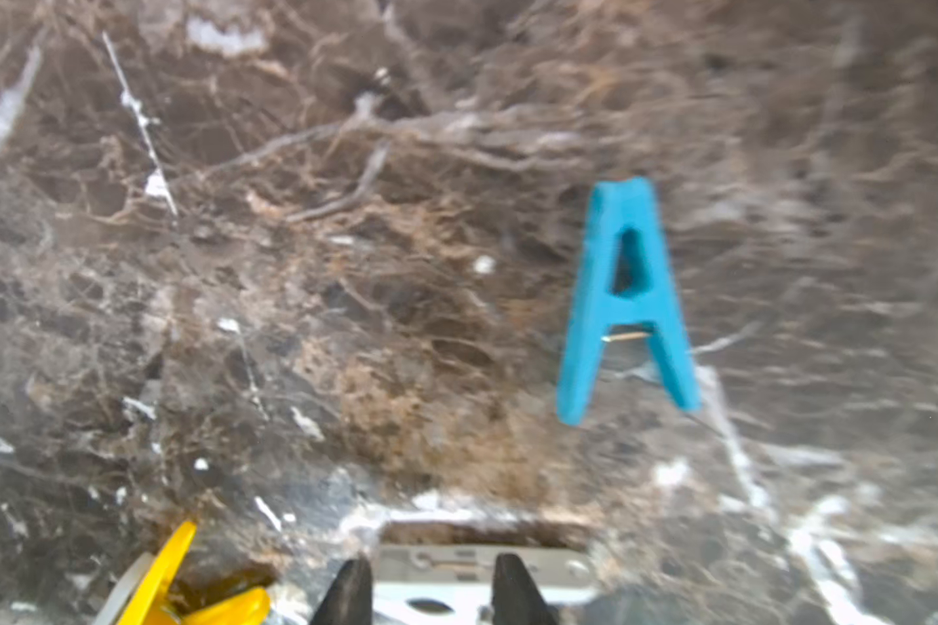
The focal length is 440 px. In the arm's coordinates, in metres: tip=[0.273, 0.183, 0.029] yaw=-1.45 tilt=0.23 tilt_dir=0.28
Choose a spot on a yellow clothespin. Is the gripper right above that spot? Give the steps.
Yellow clothespin: pixel (171, 621)
Going straight down, the gripper lands at: (435, 517)
Gap right in the image ≈ -0.072 m
Gap up in the image ≈ -0.029 m
Image right, in the arm's axes = (cos(yaw), sin(yaw)) = (cos(-1.45), sin(-1.45)) = (0.121, -0.993)
Image up, in the arm's axes = (-sin(yaw), cos(yaw)) = (0.993, 0.121)
Move = gap right · image right + gap up · image up = -0.072 · (0.121, -0.993) + (-0.029) · (0.993, 0.121) = (-0.038, 0.068) m
New position = tip + move = (0.273, 0.183) + (-0.038, 0.068) = (0.235, 0.251) m
Length of the move = √((-0.038)² + 0.068²) = 0.078 m
Lined up (within 0.02 m)? 0.078 ≥ 0.02, so no
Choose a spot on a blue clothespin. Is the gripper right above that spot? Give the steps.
Blue clothespin: pixel (627, 302)
Going straight down, the gripper lands at: (435, 517)
Gap right in the image ≈ 0.039 m
Gap up in the image ≈ 0.057 m
Image right, in the arm's axes = (cos(yaw), sin(yaw)) = (cos(-1.45), sin(-1.45)) = (0.121, -0.993)
Image up, in the arm's axes = (-sin(yaw), cos(yaw)) = (0.993, 0.121)
Move = gap right · image right + gap up · image up = 0.039 · (0.121, -0.993) + 0.057 · (0.993, 0.121) = (0.061, -0.032) m
New position = tip + move = (0.273, 0.183) + (0.061, -0.032) = (0.334, 0.151) m
Length of the move = √(0.061² + (-0.032)²) = 0.069 m
Lined up (within 0.02 m)? 0.069 ≥ 0.02, so no
